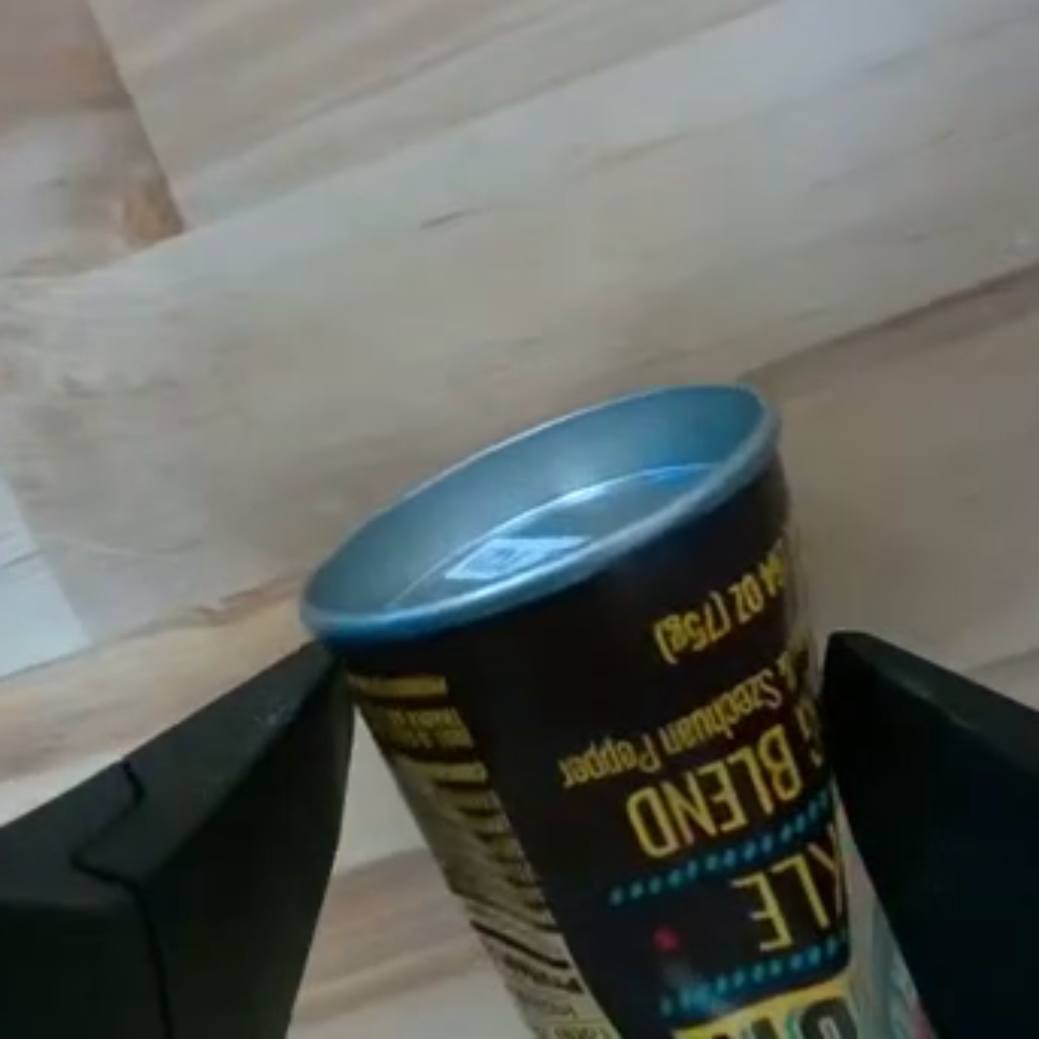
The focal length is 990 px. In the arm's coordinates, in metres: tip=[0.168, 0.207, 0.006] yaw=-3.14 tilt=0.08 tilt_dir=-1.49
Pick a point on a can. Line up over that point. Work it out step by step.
Can: pixel (558, 619)
Spot straight below the gripper: (593, 673)
Gap right in the image ≈ -0.005 m
Gap up in the image ≈ 0.017 m
Image right, in the arm's axes = (cos(yaw), sin(yaw)) = (cos(-3.14), sin(-3.14)) = (-1.000, -0.002)
Image up, in the arm's axes = (-sin(yaw), cos(yaw)) = (0.002, -1.000)
Move = gap right × image right + gap up × image up = -0.005 × (-1.000, -0.002) + 0.017 × (0.002, -1.000) = (0.005, -0.017) m
Goal = tip + move = (0.168, 0.207) + (0.005, -0.017) = (0.173, 0.190) m
Distance to move = √(0.005² + (-0.017)²) = 0.018 m
Lined up before the move (within 0.02 m)? 0.018 < 0.02, so yes
